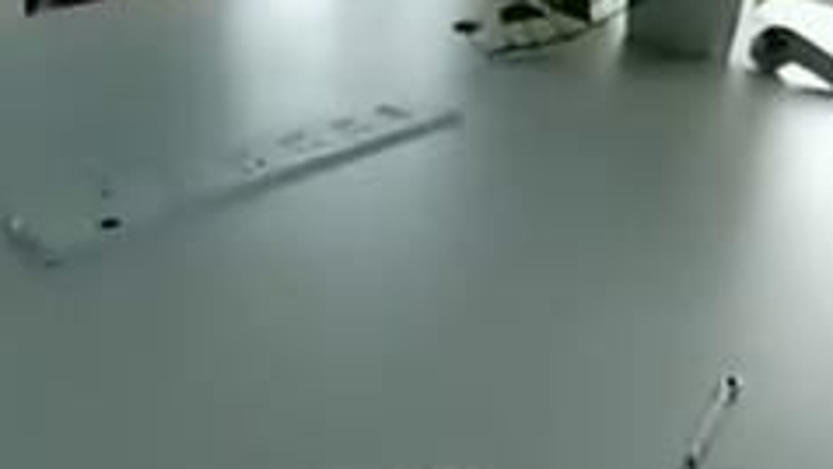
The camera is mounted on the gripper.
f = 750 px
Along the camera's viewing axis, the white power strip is 31.6 cm out.
